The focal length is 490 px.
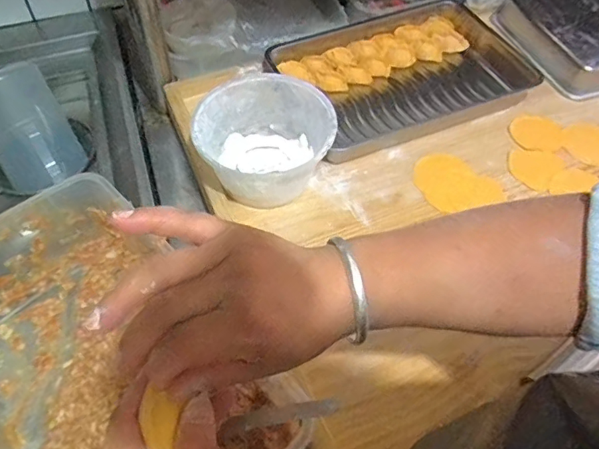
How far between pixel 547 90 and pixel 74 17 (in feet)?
2.709

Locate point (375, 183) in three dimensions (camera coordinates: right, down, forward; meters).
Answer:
(0.097, -0.052, 0.641)

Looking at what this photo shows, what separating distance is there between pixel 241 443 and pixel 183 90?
0.497 meters

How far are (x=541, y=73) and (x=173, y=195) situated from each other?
1.846 ft

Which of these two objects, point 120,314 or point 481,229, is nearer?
point 120,314

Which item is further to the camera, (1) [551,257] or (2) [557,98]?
(2) [557,98]

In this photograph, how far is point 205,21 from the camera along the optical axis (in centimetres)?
83.4

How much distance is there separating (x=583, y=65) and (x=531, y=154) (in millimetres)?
179

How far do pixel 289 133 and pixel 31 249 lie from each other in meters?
0.350

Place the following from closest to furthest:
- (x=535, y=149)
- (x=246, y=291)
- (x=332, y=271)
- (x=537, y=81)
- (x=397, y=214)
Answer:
(x=246, y=291), (x=332, y=271), (x=397, y=214), (x=535, y=149), (x=537, y=81)

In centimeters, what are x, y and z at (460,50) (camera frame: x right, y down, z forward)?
(25.4, -27.6, 80.5)

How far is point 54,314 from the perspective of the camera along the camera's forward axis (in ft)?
1.770

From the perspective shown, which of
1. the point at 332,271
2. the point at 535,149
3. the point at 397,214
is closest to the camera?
the point at 332,271

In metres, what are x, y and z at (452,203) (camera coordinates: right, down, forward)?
(0.190, -0.027, 0.633)

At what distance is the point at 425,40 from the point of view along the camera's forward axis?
788 millimetres

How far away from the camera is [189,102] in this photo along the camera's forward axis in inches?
28.09

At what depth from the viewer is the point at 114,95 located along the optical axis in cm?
77.6

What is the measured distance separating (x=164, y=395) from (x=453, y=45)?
2.411ft

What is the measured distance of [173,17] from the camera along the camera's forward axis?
846 mm

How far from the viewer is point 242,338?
0.226 meters

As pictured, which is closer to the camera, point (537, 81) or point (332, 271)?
point (332, 271)

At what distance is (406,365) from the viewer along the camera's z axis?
507 millimetres

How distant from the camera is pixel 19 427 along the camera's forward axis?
0.479m
